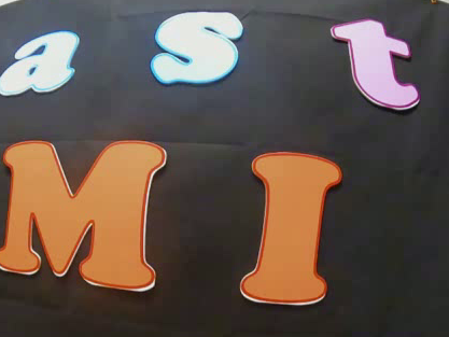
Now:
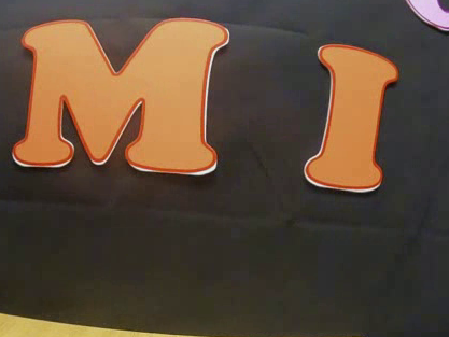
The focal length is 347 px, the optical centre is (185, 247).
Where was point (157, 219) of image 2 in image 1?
[108, 325]
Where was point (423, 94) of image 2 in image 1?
[373, 190]
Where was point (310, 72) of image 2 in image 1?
[245, 186]
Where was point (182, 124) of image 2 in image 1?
[124, 244]
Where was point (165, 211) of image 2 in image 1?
[114, 319]
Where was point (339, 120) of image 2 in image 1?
[275, 233]
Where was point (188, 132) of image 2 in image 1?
[130, 252]
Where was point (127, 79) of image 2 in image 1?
[81, 201]
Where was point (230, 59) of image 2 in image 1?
[169, 179]
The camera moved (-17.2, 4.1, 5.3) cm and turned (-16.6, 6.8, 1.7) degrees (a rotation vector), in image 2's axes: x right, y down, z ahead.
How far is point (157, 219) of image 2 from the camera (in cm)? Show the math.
In image 1: (108, 325)
Lens distortion: too large to triangulate
Estimated depth ~ 57.8 cm
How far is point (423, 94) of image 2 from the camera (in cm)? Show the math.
In image 1: (373, 190)
Lens distortion: too large to triangulate
Estimated depth ~ 46.6 cm
